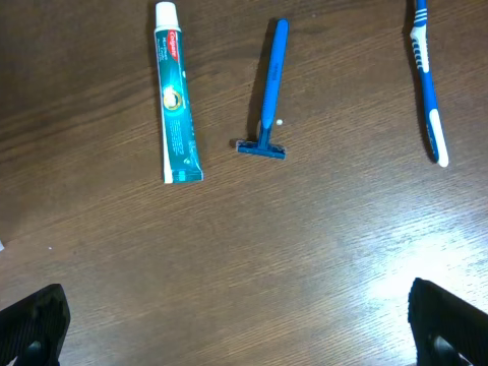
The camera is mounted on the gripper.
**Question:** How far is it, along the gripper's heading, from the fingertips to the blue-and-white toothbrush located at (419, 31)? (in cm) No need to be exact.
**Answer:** Approximately 23 centimeters.

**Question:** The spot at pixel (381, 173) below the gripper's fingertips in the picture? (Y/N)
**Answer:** N.

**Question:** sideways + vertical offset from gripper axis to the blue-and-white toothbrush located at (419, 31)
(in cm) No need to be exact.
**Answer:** It's 16 centimeters to the right and 7 centimeters up in the gripper's frame.

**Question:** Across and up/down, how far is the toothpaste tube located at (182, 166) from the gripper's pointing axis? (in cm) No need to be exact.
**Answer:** The in-plane displacement from the gripper axis to the toothpaste tube located at (182, 166) amounts to 4 centimeters to the left and 3 centimeters down.

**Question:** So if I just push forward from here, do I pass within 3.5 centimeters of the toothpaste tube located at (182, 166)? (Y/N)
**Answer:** N.

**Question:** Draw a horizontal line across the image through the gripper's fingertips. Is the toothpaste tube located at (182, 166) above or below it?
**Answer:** In the image, the toothpaste tube located at (182, 166) is above the gripper's fingertips.

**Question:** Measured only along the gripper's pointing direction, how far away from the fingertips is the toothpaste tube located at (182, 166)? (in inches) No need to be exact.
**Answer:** Estimated 7 inches.

